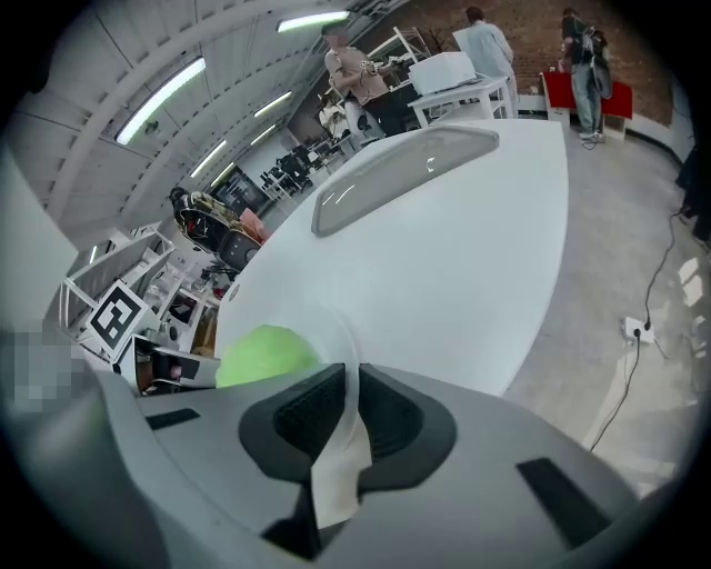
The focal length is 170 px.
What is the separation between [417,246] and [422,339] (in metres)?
0.092

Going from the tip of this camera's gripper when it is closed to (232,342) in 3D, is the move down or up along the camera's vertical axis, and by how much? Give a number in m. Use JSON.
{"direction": "down", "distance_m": 0.063}

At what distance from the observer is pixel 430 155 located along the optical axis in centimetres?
24.1

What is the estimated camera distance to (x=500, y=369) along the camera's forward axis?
0.075m

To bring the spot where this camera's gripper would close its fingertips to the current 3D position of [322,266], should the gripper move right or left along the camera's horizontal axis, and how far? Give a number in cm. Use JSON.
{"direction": "left", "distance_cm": 3.7}

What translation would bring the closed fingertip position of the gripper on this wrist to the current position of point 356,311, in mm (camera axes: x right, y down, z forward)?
(9, -25, 52)

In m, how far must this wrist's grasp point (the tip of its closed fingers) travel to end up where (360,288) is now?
0.082

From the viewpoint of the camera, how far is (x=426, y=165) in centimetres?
22.7

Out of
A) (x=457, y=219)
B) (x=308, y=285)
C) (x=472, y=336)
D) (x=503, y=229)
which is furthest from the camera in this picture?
(x=308, y=285)

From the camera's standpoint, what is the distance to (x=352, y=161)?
49.5 centimetres

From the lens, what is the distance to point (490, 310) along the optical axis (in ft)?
0.313

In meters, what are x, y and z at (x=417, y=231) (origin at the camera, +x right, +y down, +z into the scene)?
(0.068, -0.055, 0.171)

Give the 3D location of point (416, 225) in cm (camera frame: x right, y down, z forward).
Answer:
(6.9, -6.5, 17.6)

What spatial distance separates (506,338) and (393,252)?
0.412 feet

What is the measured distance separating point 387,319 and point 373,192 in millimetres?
218

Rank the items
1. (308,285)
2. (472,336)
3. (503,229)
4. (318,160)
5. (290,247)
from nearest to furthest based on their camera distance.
(472,336) → (503,229) → (308,285) → (290,247) → (318,160)

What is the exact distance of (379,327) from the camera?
0.137 metres

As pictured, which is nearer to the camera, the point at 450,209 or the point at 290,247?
the point at 450,209

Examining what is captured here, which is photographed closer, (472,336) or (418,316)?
(472,336)

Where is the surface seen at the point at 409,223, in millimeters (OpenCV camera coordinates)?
(64, -68, 184)

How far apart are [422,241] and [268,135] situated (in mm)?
6787

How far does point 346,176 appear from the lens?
0.402 meters

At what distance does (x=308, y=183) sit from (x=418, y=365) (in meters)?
5.625

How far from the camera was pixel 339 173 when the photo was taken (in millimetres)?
478

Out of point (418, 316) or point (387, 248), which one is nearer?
point (418, 316)

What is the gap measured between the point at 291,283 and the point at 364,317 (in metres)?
0.156

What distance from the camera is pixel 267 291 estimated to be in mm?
295
